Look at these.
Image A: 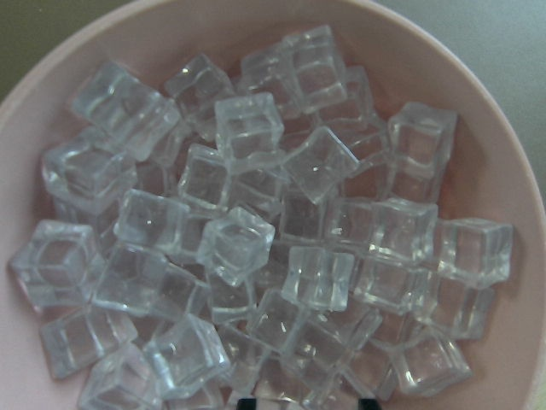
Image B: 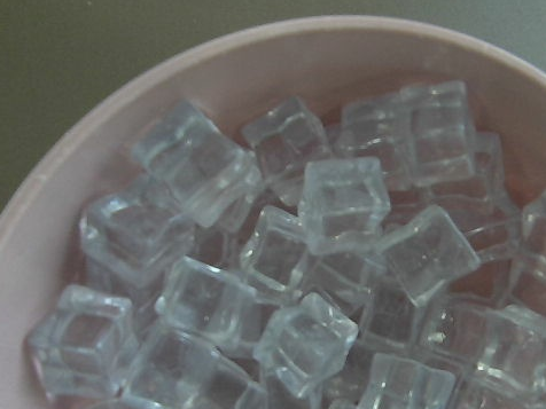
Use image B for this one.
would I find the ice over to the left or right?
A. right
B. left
B
